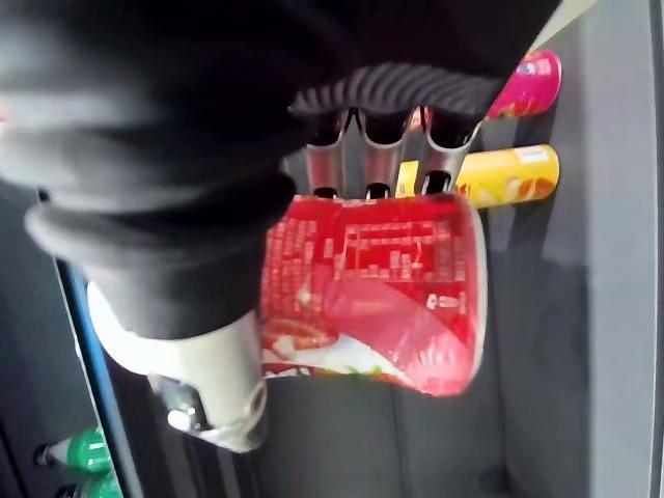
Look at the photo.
**Question:** Along the viewing direction, how far away is the spot at pixel (387, 166) (cm)? Format: JSON
**Answer:** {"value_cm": 12.9}

**Question:** Is it the case that the spot at pixel (335, 89) lies farther from the camera than the spot at pixel (432, 409)? Format: JSON
**Answer:** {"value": false}

**Question:** Which is closer to where the photo was taken from, the red can located at (374, 301) or the spot at pixel (322, 144)? Format: JSON
**Answer:** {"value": "red can located at (374, 301)"}

